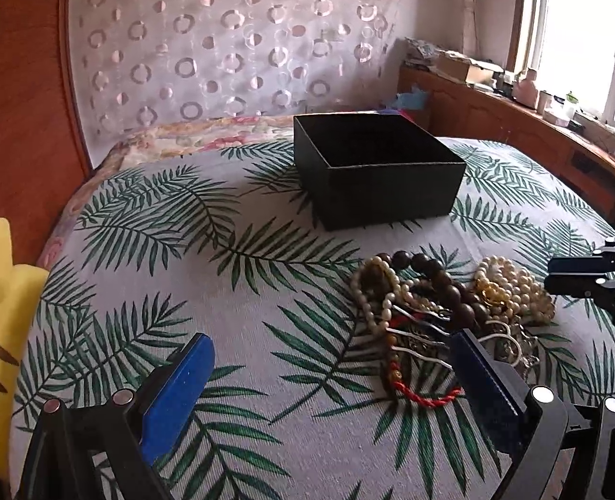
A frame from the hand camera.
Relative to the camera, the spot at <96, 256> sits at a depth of 21.0 cm.
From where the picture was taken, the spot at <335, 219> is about 22.5 cm away.
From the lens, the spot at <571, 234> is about 23.7 cm away.
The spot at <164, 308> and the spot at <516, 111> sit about 163.0 cm from each other.
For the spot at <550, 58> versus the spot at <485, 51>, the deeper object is the spot at <485, 51>.
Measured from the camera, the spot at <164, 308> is 17.5 cm away.
